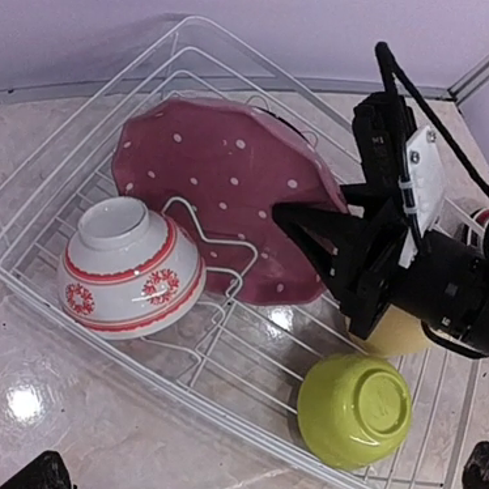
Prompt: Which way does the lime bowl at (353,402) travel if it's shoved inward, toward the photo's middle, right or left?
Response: Left.

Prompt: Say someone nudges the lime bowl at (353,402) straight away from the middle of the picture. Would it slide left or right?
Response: Right.

